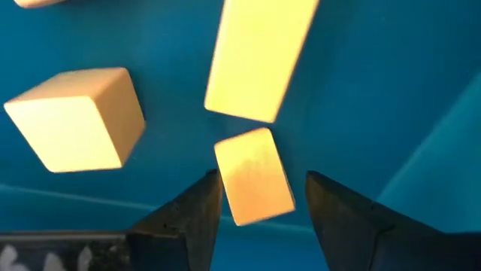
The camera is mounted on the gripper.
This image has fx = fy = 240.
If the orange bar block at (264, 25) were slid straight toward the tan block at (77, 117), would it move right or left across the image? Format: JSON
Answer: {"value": "left"}
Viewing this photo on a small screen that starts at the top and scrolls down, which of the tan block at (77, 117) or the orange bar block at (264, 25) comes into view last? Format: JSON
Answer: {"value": "the tan block"}
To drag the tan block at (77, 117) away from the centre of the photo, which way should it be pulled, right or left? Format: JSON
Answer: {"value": "left"}
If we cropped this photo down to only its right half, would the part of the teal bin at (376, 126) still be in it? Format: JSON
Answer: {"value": "yes"}
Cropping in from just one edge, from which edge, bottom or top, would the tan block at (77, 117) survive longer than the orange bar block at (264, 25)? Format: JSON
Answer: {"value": "top"}
